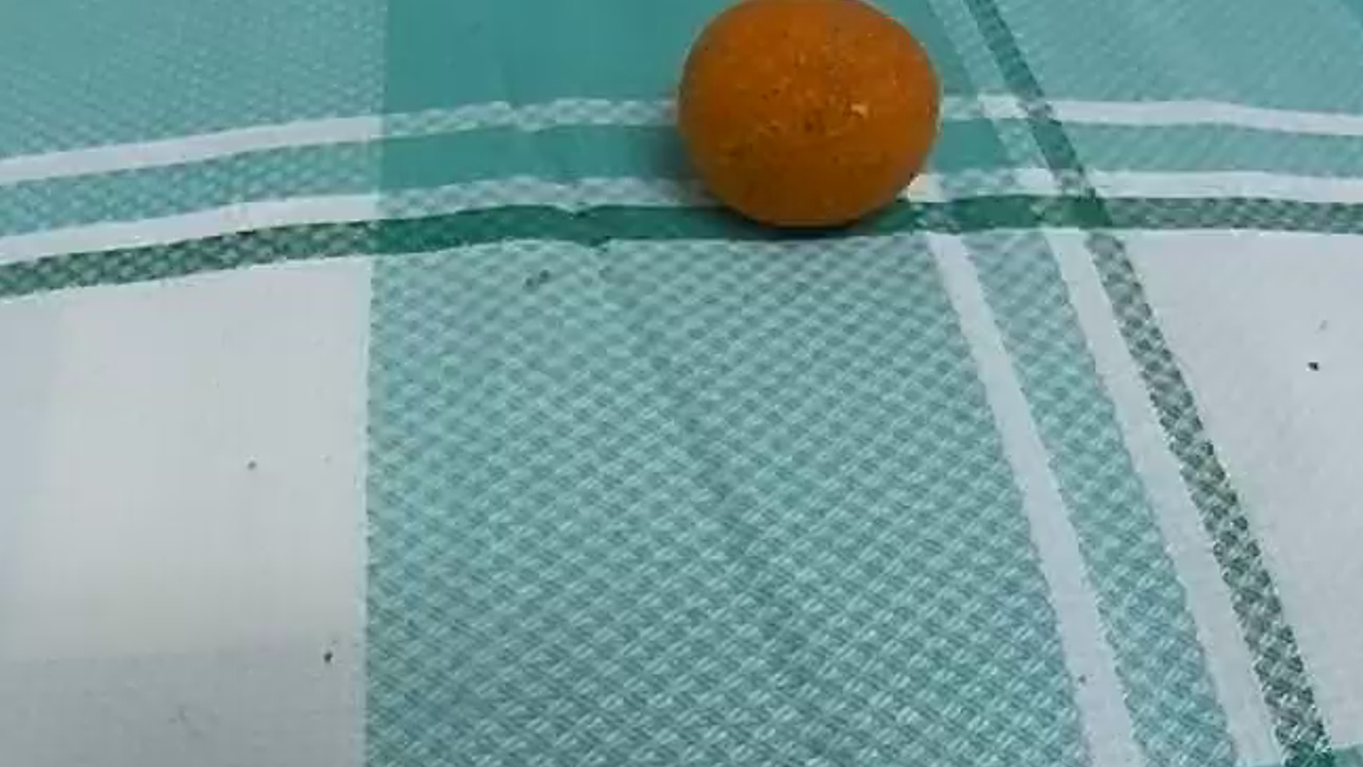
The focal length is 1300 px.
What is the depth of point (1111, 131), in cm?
17.5
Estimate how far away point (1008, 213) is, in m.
0.163
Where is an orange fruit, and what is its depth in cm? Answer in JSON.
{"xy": [805, 85], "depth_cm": 14.6}
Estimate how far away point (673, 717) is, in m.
0.121
